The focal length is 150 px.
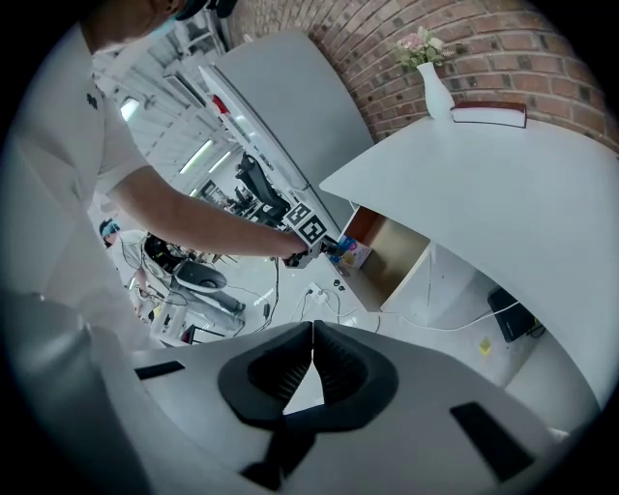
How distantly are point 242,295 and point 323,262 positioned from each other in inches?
52.27

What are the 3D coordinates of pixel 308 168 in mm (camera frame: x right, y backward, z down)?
(-17, -754, -437)

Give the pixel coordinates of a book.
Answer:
[487,114]

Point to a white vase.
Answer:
(431, 87)

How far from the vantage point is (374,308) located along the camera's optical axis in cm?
31.9

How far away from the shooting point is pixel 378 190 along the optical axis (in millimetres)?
265

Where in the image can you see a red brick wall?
[502, 48]

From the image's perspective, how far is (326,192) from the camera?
2.798ft

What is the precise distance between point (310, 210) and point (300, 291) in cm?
115.7

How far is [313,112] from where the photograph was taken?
614mm

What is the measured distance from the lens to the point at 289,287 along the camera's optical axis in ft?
4.837

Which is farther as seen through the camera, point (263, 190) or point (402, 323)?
point (263, 190)

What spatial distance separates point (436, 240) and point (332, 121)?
0.868m

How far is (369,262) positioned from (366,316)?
1.776ft

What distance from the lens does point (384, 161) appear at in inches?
13.10

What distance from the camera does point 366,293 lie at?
0.380 meters

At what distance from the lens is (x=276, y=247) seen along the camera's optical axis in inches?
12.71

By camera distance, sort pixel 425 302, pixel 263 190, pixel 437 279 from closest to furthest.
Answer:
pixel 437 279
pixel 425 302
pixel 263 190

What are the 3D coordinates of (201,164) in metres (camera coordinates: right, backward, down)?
(-3.337, -3.492, -2.517)

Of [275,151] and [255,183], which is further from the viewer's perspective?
[255,183]
